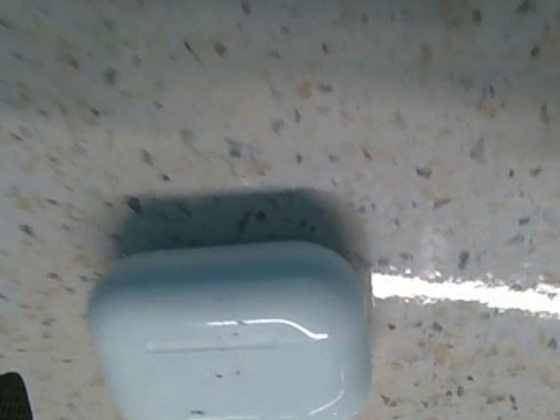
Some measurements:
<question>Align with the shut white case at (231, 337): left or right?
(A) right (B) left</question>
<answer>(B) left</answer>
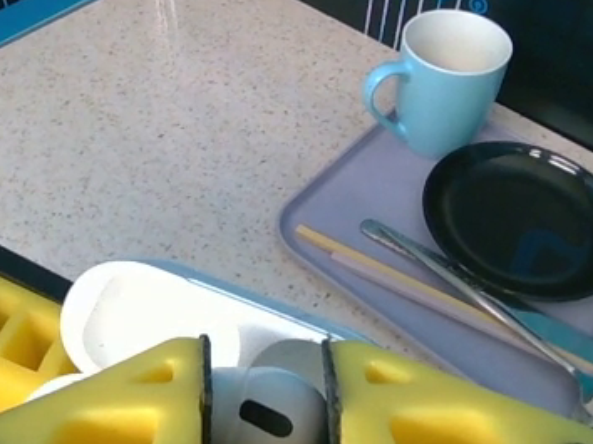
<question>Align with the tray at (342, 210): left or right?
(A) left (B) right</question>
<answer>(B) right</answer>
